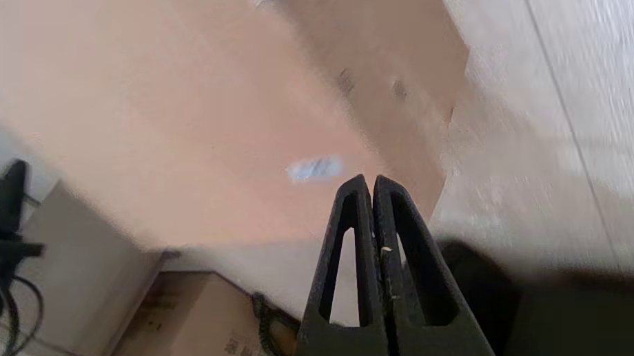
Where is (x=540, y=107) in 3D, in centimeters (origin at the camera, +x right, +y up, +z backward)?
(19.6, 6.2, -38.4)

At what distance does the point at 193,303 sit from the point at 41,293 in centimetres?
32.6

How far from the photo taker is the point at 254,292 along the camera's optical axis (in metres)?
1.06

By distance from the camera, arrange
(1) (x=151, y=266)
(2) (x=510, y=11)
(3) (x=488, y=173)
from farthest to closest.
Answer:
(1) (x=151, y=266) > (3) (x=488, y=173) > (2) (x=510, y=11)

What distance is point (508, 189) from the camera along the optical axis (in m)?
0.47

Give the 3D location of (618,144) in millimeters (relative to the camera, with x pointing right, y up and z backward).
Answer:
(267, 29, -382)

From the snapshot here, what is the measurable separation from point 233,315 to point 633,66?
37.84 inches

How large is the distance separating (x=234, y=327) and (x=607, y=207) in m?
0.87

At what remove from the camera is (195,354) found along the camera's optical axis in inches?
39.00

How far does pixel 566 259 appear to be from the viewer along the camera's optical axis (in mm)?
506

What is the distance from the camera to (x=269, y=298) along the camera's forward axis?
1.06 m

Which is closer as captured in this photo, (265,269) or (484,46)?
(484,46)

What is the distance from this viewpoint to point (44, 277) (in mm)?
790

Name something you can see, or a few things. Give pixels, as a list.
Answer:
- lid (132, 94)

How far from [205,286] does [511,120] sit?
83.2 cm

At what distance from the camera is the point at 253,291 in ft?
3.47

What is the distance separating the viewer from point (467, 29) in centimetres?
35.5

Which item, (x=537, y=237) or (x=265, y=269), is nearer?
(x=537, y=237)
